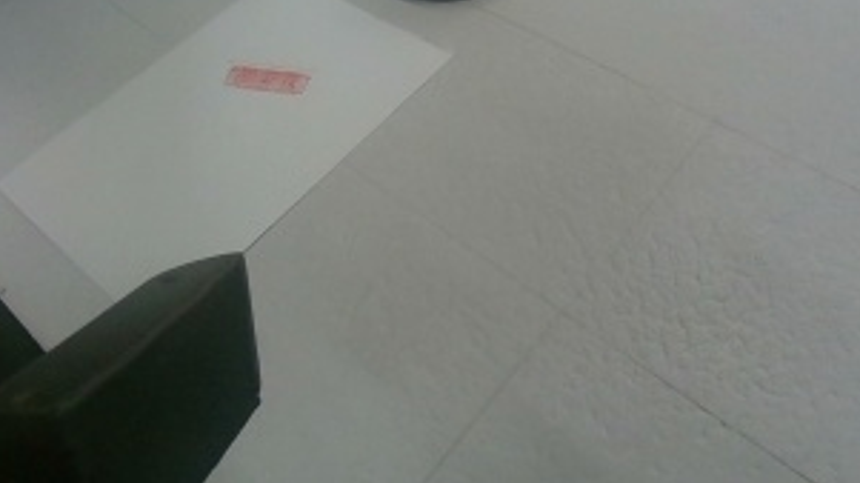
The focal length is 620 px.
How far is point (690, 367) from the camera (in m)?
0.175
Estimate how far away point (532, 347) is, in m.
0.182
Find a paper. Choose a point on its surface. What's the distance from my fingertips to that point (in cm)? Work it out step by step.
Where the fingertips would meet: pixel (553, 272), depth: about 11.2 cm
Paper: pixel (158, 187), depth: about 22.4 cm
Ahead = object depth - fingertip depth = 22.4 - 11.2 = 11.2 cm
Right of the fingertips: about -13.4 cm
Down from the fingertips: about -2.4 cm
Total distance = sqrt(ahead^2 + right^2 + down^2) = sqrt(11.2^2 + (-13.4)^2 + (-2.4)^2) = 17.6 cm
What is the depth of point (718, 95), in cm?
22.6
